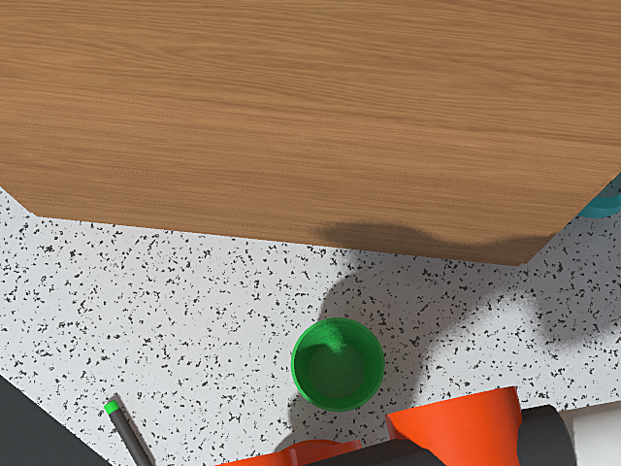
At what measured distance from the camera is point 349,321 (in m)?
1.179

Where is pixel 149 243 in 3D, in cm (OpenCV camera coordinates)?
(-16.1, 1.0, 127.3)

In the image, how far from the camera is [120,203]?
1.161 metres

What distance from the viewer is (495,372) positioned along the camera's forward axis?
1.248 metres

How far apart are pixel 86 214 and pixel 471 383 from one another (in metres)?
0.411

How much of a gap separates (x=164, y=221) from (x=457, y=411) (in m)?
0.444

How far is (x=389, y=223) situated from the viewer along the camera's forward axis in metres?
1.120

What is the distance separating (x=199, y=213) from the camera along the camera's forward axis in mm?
1166

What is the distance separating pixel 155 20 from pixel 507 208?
1.124 feet

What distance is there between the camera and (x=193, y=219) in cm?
120.4

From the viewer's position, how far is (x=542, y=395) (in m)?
1.243

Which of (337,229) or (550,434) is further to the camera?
(337,229)

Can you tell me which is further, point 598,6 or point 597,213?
point 597,213

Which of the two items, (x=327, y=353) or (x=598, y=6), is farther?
(x=327, y=353)

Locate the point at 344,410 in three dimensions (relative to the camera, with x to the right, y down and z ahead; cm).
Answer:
(3.2, 16.3, 116.5)

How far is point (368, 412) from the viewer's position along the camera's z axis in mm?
1241

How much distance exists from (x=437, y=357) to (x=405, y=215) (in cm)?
22.7
